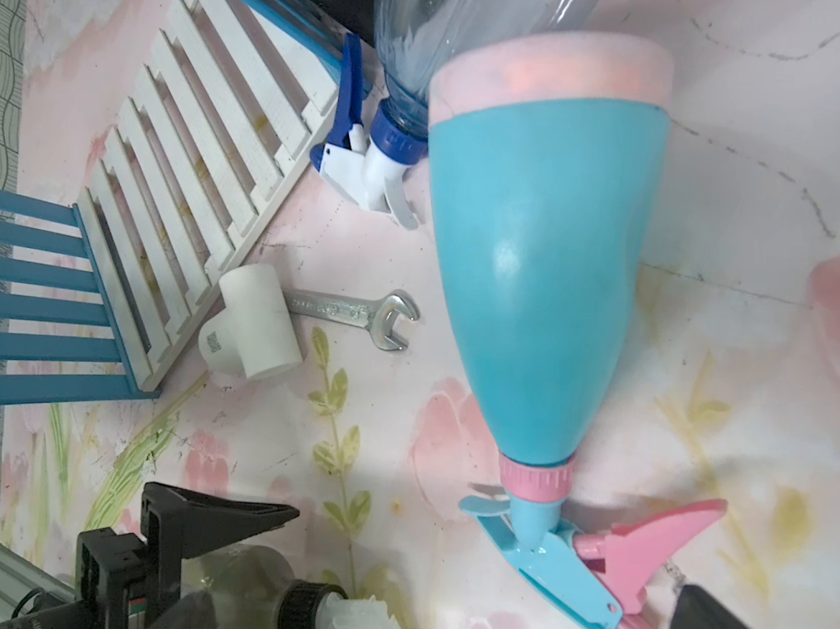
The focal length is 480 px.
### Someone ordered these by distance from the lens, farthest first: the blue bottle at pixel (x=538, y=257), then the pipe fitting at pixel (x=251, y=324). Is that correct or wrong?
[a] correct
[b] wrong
b

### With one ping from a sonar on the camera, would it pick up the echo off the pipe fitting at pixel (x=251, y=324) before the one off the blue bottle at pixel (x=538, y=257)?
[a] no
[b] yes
a

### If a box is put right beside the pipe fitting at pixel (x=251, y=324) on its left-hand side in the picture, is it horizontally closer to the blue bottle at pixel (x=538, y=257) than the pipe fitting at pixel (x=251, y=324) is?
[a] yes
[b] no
b

